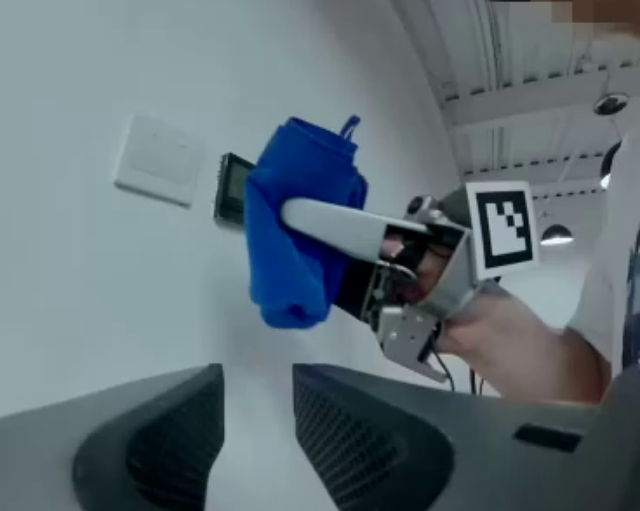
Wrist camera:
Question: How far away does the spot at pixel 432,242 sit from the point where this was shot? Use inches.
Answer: 7.2in.

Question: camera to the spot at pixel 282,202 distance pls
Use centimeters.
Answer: 18.2cm.

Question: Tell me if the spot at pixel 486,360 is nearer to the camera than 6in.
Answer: No.

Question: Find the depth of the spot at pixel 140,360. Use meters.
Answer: 0.208m.

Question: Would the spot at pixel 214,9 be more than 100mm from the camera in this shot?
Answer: Yes.

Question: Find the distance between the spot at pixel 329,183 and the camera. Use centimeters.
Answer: 18.5cm.

